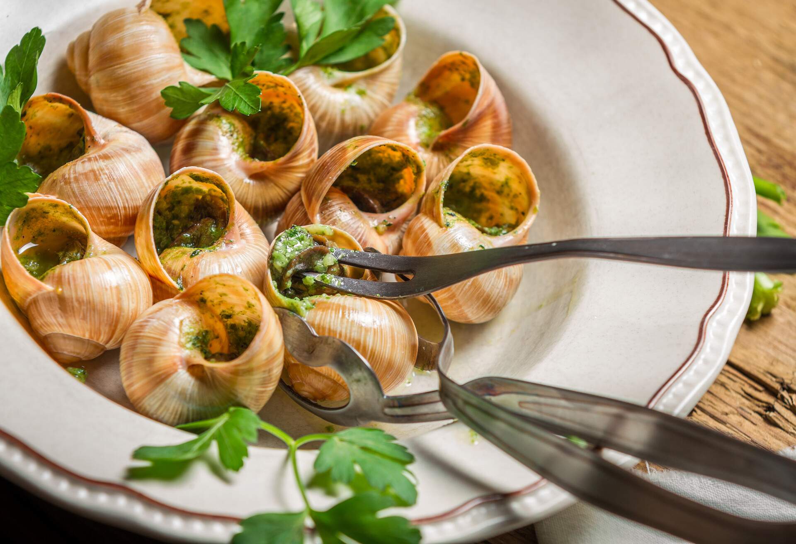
Tell me the distance from the camera to the snail shell near [352, 328]. Answer in inches. A rough figure will do.
Answer:
7
Need the farther of the parsley leaf near [217, 431] and the fork tine near [376, 261] from the camera.
Answer:
fork tine
Depth of the escargot shell near [476, 225] from the viewer in inches? A rough figure will do.
Answer:
8
